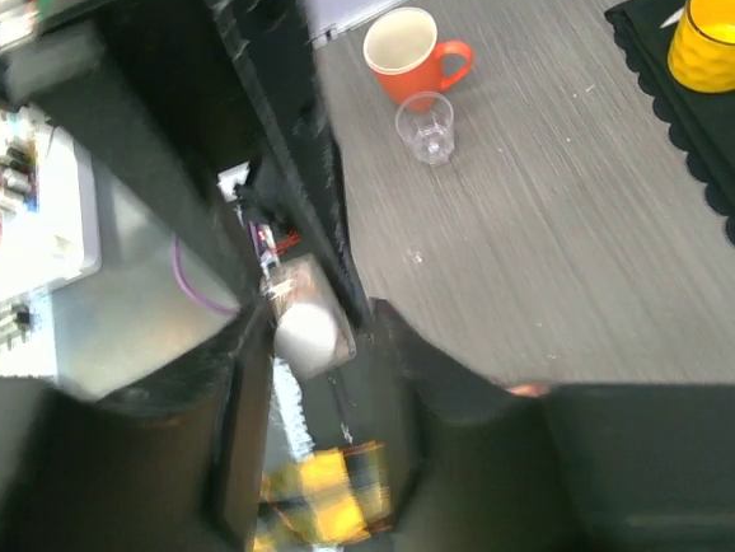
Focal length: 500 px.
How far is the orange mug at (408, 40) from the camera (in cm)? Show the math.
Real size ≈ 10.7 cm
Edges: (389, 12), (442, 90)
Size in pixels = sqrt((442 - 389)^2 + (90 - 12)^2) = 94 px
Distance = focal length * real size / size in pixels = 500 * 10.7 / 94 = 56.9 cm
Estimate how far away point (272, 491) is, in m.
0.50
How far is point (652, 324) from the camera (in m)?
0.47
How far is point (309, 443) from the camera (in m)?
0.56
